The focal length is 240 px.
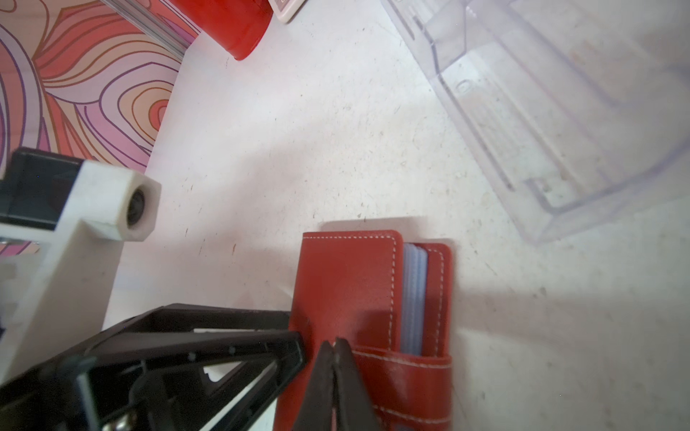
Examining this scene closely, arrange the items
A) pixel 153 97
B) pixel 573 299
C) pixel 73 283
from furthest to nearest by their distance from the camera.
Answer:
pixel 153 97 → pixel 73 283 → pixel 573 299

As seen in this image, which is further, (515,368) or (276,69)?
(276,69)

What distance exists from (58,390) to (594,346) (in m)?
0.18

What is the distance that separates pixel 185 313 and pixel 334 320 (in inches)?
3.42

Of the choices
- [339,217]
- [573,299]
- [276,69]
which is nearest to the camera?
[573,299]

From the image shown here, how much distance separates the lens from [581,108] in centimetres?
9.3

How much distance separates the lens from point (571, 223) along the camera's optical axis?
3.40 inches

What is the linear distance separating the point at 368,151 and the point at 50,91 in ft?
2.29

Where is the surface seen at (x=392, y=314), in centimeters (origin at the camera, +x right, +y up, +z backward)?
(2.5, -3.8, -9.9)

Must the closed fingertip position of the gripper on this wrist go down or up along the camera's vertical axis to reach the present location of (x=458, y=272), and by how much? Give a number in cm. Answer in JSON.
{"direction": "up", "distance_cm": 2.7}

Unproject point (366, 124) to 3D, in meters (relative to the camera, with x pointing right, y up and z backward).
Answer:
(0.024, 0.056, -0.161)

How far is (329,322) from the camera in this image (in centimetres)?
11.7

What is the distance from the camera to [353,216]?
0.15 metres

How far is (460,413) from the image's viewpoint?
0.302 ft

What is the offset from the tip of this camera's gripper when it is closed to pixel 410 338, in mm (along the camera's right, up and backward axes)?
(34, 3, -5)

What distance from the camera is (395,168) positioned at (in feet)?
0.45

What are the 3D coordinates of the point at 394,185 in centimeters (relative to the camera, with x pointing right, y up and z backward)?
(3.6, 1.5, -13.5)

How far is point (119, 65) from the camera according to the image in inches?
22.36

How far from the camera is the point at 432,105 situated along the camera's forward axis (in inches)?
5.29

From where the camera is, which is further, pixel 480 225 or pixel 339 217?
pixel 339 217

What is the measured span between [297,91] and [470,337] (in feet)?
0.72

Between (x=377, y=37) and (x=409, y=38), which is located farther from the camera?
(x=377, y=37)

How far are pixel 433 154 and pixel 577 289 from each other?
7.5 cm

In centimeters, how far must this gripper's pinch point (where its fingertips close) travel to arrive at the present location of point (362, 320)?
2.0

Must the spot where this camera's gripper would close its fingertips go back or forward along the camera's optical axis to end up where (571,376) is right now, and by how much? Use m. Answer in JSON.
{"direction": "back", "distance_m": 0.017}

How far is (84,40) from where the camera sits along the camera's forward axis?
52.7cm

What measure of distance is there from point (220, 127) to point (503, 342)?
355mm
